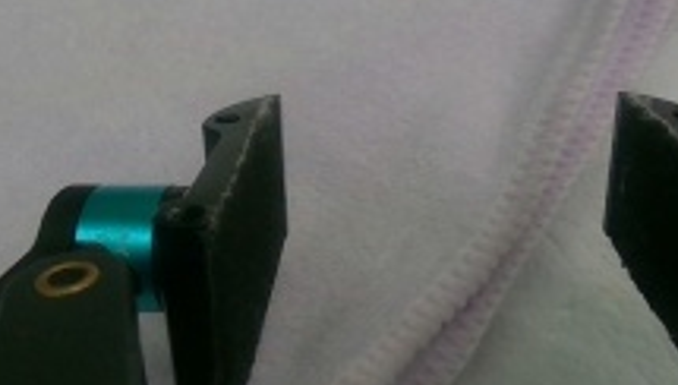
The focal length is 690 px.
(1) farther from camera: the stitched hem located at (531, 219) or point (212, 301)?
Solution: The stitched hem located at (531, 219).
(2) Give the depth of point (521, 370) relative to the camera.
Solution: Approximately 11.5cm.
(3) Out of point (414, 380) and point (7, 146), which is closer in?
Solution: Point (414, 380).
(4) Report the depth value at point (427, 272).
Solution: Approximately 12.6cm.
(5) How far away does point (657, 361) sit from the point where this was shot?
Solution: Approximately 11.1cm.
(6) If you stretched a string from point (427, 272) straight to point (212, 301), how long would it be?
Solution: Approximately 6.1cm.
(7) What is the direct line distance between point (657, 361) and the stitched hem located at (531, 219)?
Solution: Approximately 3.0cm.
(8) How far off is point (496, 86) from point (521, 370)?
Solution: Approximately 5.9cm.
